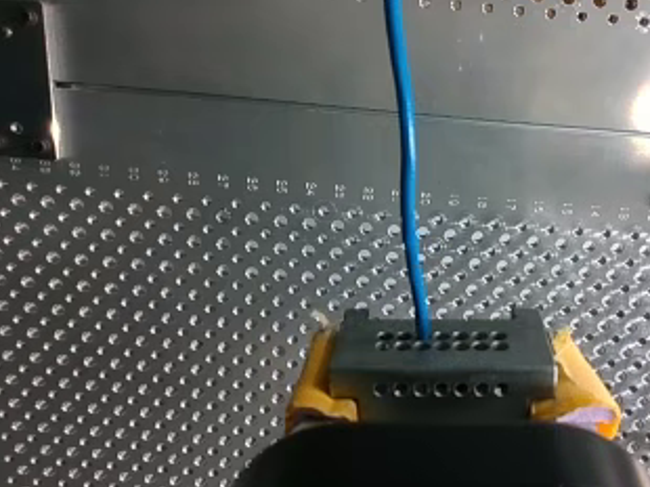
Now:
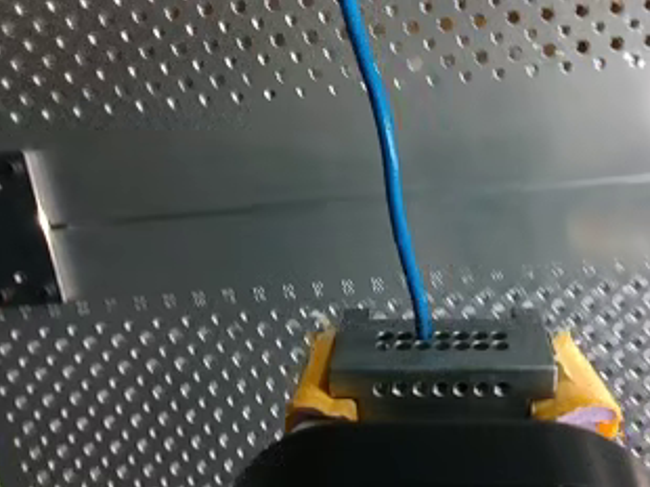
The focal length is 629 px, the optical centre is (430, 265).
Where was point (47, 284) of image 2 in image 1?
[43, 139]
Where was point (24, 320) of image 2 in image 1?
[12, 171]
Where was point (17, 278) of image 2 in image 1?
[13, 128]
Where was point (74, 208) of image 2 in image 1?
[81, 67]
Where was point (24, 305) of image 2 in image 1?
[14, 157]
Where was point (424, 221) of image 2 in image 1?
[423, 140]
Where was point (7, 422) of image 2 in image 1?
out of view
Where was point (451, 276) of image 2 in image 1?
[439, 196]
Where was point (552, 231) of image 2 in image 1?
[540, 171]
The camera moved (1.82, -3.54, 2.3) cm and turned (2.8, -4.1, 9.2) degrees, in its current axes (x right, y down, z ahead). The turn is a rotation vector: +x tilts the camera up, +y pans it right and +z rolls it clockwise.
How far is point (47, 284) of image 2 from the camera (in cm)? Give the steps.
Match in image 1: (43, 139)
Lens distortion: small
With the camera's turn undone = (43, 139) rotated by (-2.8, 4.1, -9.2) degrees = (93, 232)
Parallax in y = 232 - 284 = -52 px
Pixels from centre = 232 - 265 = -33 px
Depth = (focal length * move down - pixels from centre * move ahead) / parallax = (629 * (-3.54) - (-33) * 2.3) / (-52) = (-2226.66 - (-75.9)) / (-52) = -2150.76 / (-52) = 41.4 cm
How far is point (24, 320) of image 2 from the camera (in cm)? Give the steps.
Match in image 1: (12, 171)
Lens distortion: small
With the camera's turn undone = (12, 171) rotated by (-2.8, 4.1, -9.2) degrees = (69, 267)
Parallax in y = 267 - 320 = -53 px
Pixels from centre = 267 - 265 = 2 px
Depth = (focal length * move down - pixels from centre * move ahead) / parallax = (629 * (-3.54) - 2 * 2.3) / (-53) = (-2226.66 - 4.6) / (-53) = -2231.26 / (-53) = 42.1 cm
